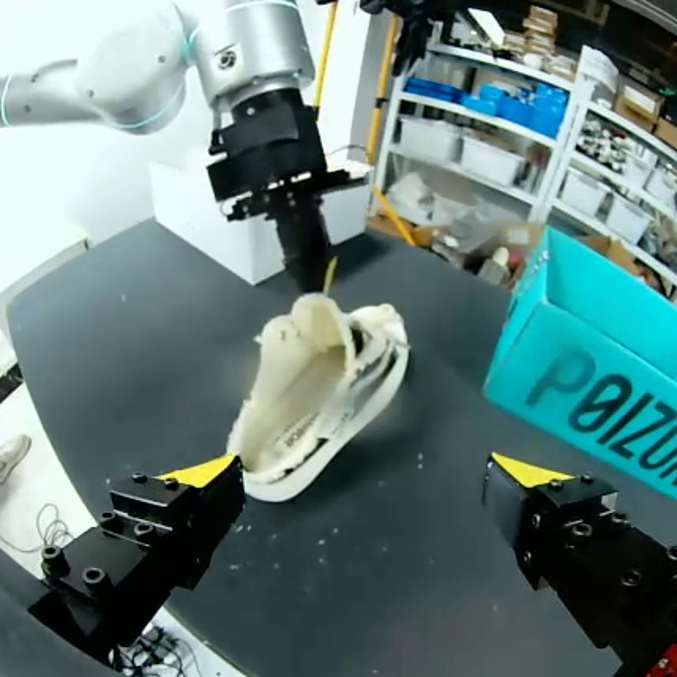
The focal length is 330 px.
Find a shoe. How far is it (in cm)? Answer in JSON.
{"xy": [332, 365], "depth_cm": 33.3}
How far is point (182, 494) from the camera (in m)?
0.069
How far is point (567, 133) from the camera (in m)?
1.440
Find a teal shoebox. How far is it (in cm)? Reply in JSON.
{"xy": [603, 363], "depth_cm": 28.6}
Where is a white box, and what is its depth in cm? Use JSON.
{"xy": [581, 191], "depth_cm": 158.7}
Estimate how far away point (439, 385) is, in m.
0.404
